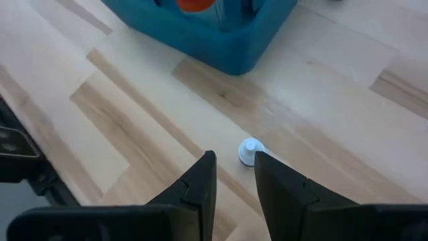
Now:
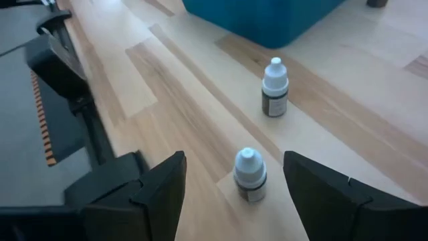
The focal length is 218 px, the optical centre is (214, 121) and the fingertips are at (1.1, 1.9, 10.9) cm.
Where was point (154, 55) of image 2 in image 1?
[106, 100]
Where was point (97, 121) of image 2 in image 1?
[72, 200]
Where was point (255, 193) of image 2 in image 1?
out of view
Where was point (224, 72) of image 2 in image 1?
[192, 116]
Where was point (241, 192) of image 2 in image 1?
out of view
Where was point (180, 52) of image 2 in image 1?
[136, 91]
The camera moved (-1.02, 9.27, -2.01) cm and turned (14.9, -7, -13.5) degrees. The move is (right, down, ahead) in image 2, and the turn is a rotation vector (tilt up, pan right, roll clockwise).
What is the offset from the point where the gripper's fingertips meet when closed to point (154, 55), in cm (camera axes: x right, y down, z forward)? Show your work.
Match in image 1: (106, 100)
Lens distortion: small
With the camera's turn undone = (106, 100) rotated by (-14.9, 7, 13.5) degrees = (139, 136)
Parallax in y = 136 - 55 = 81 px
Pixels from centre = 136 - 121 = 15 px
Depth = (focal length * move down - pixels from centre * move ahead) / parallax = (218 * 9.27 - 15 * (-2.01)) / 81 = (2020.86 - (-30.15)) / 81 = 2051.01 / 81 = 25.3 cm
Right of the camera = (x - centre x) * depth / focal length = (154 - 214) * 25.3 / 218 = -7.0 cm
Down from the camera = (y - centre y) * depth / focal length = (55 - 121) * 25.3 / 218 = -7.7 cm
From the fingertips = (right, down, depth) - fingertips = (-7.0, -7.7, 25.3) - (1.1, 1.9, 10.9) = (-8.1, -9.6, 14.4) cm
Between the fingers? no
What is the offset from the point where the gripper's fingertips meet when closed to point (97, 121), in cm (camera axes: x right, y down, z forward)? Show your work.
Match in image 1: (72, 200)
Lens distortion: small
With the camera's turn undone = (72, 200) rotated by (-14.9, 7, 13.5) degrees = (73, 226)
Parallax in y = 226 - 121 = 105 px
Pixels from centre = 226 - 121 = 105 px
Depth = (focal length * move down - pixels from centre * move ahead) / parallax = (218 * 9.27 - 105 * (-2.01)) / 105 = (2020.86 - (-211.05)) / 105 = 2231.91 / 105 = 21.3 cm
Right of the camera = (x - centre x) * depth / focal length = (97 - 214) * 21.3 / 218 = -11.4 cm
Down from the camera = (y - centre y) * depth / focal length = (121 - 121) * 21.3 / 218 = 0.0 cm
From the fingertips = (right, down, depth) - fingertips = (-11.4, 0.0, 21.3) - (1.1, 1.9, 10.9) = (-12.5, -1.9, 10.4) cm
Between the fingers? no
